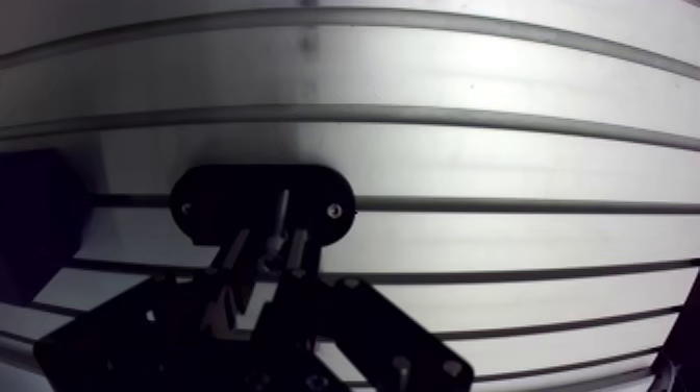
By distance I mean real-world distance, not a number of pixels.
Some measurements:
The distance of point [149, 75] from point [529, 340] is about 12.1 inches.
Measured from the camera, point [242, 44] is 7.3 inches away.
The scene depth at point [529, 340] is 10.5 inches.
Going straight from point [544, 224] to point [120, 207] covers 10.4 inches.
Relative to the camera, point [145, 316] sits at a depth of 4.6 inches.
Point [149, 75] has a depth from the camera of 7.4 inches.
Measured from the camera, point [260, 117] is 8.1 inches away.
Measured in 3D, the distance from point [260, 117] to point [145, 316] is 4.9 inches.
